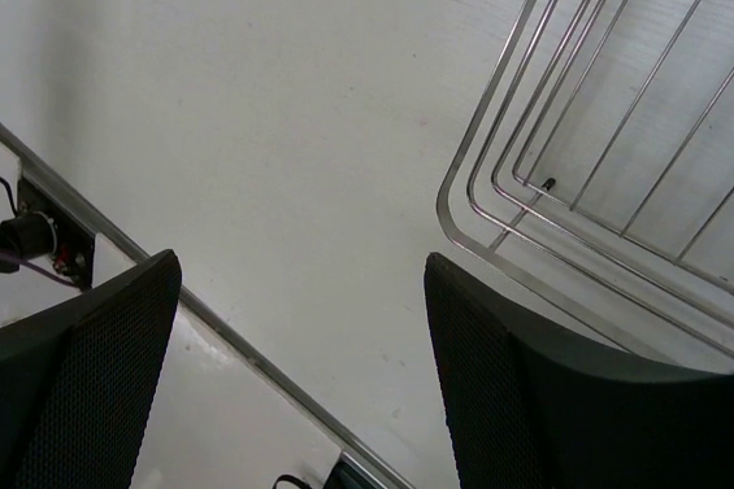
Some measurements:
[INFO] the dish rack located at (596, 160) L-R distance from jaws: Right by 17.2cm
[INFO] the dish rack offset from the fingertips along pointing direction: 13.7cm
